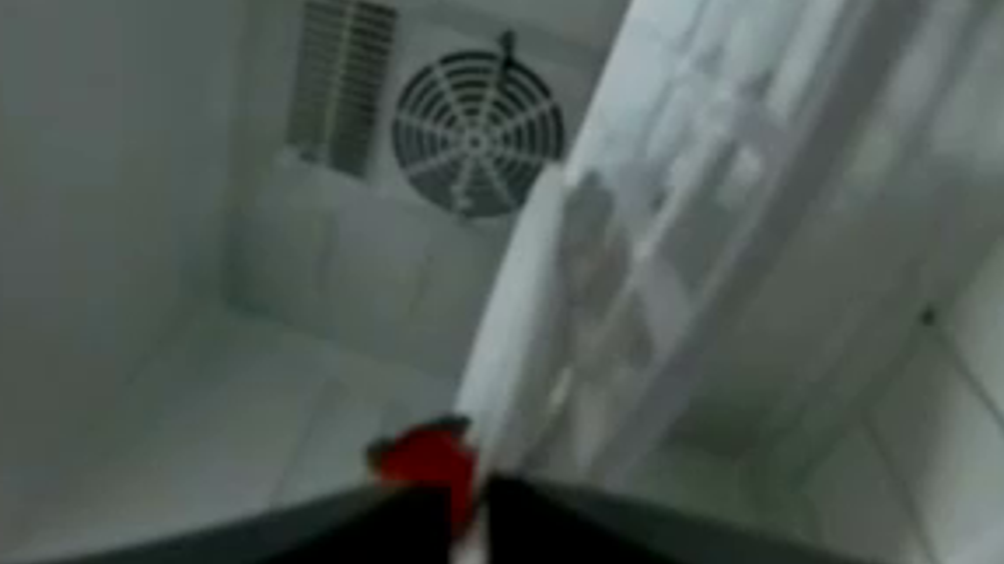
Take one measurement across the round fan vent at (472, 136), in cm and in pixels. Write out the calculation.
True size ≈ 8.2 cm
Edges: (403, 176), (552, 91)
Apparent size = sqrt((552 - 403)^2 + (176 - 91)^2) = 172 px
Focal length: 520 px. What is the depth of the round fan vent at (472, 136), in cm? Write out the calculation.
Distance from the camera = focal length * true size / apparent size = 520 * 8.2 / 172 = 24.8 cm
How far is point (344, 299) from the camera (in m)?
0.307
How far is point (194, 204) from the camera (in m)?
0.263
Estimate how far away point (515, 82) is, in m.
0.229
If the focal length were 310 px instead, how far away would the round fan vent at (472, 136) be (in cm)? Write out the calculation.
Distance from the camera = focal length * true size / apparent size = 310 * 8.2 / 172 = 14.8 cm
